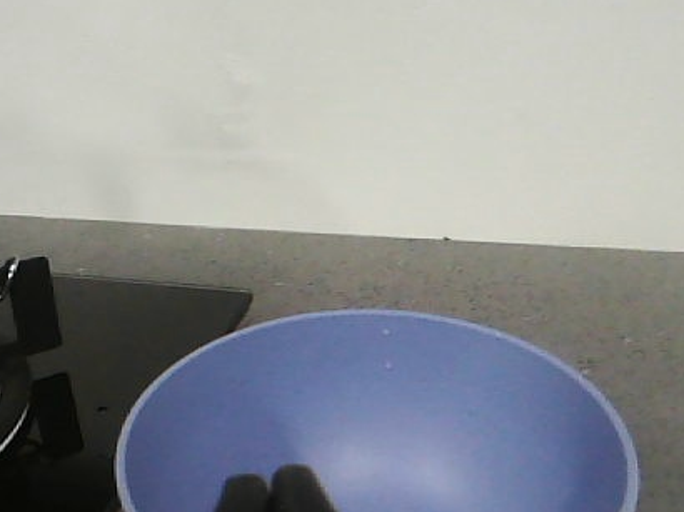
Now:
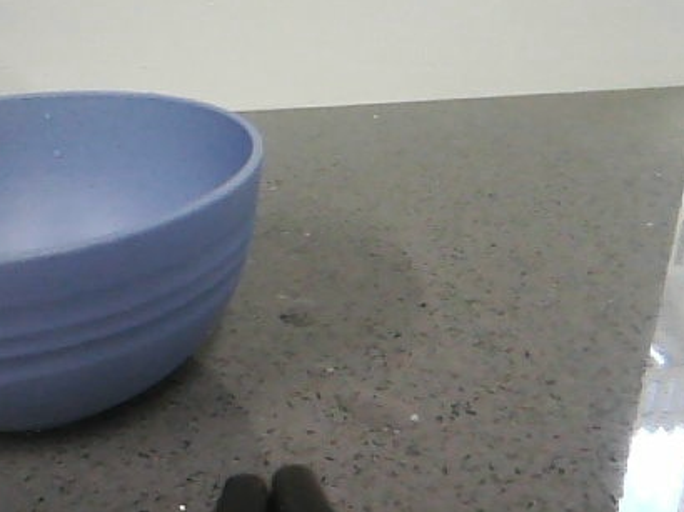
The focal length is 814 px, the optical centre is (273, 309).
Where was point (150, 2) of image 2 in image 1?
[466, 135]
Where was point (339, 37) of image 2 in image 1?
[669, 183]
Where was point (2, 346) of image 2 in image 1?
out of view
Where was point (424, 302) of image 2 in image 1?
out of view
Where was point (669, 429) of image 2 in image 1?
out of view
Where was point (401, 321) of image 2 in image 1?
out of view
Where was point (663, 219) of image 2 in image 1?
out of view
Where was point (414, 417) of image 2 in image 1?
out of view
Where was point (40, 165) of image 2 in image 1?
[369, 375]
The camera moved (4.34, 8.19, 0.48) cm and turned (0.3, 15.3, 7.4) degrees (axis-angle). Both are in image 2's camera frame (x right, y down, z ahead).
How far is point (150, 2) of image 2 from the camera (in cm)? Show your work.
Same point in image 1: (466, 135)
Lens distortion: small
Without the rotation = (466, 135) rotated by (-0.3, -15.3, -7.4) degrees = (223, 134)
Parallax in y = 134 − 2 = 132 px
Pixels from centre = 134 − 309 = -175 px
Depth = (focal length × move down − pixels from centre × move ahead) ÷ parallax = (814 × 8.19 − (-175) × 0.48) ÷ 132 = (6666.66 − (-84)) ÷ 132 = 6750.66 ÷ 132 = 51.1 cm
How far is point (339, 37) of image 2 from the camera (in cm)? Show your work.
Same point in image 1: (669, 183)
Lens distortion: small
Without the rotation = (669, 183) rotated by (-0.3, -15.3, -7.4) degrees = (409, 165)
Parallax in y = 165 − 37 = 128 px
Pixels from centre = 165 − 309 = -144 px
Depth = (focal length × move down − pixels from centre × move ahead) ÷ parallax = (814 × 8.19 − (-144) × 0.48) ÷ 128 = (6666.66 − (-69.12)) ÷ 128 = 6735.78 ÷ 128 = 52.6 cm
